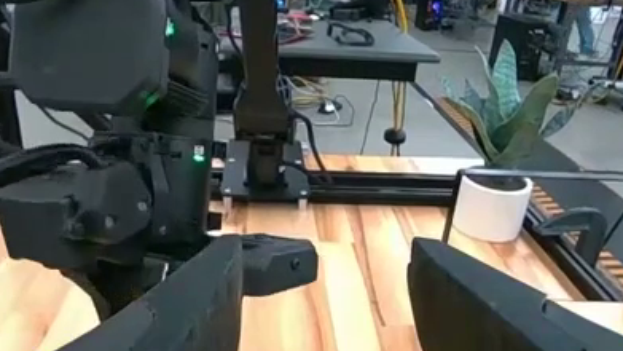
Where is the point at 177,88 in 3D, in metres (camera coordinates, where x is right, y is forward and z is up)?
(-0.065, 0.244, 0.042)

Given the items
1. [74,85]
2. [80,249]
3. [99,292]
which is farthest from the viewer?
[99,292]

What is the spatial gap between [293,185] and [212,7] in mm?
492

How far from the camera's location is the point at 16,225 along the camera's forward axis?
0.222 metres

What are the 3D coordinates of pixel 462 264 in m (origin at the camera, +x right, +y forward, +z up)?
(0.026, 0.090, -0.015)

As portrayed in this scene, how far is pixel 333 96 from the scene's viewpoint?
3.629 meters

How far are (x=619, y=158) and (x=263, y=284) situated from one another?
3.503m

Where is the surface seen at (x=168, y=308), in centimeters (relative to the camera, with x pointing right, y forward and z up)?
(-2.0, 7.0, -1.8)

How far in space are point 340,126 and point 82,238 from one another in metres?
3.012

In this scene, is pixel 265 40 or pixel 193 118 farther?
pixel 265 40

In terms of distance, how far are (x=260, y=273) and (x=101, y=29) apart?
122mm

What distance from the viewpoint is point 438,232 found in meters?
0.713

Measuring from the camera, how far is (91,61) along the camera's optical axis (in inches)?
7.80

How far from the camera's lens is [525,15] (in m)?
4.357

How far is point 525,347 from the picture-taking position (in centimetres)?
6.7

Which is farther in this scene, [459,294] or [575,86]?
[575,86]

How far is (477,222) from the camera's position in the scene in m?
0.694

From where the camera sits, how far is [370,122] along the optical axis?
323.3 cm

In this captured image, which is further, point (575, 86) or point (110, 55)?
point (575, 86)

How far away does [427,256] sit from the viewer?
0.096m

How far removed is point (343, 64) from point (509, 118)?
0.496m

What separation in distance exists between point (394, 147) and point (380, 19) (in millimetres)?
365

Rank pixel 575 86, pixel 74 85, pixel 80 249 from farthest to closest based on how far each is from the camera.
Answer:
pixel 575 86
pixel 80 249
pixel 74 85
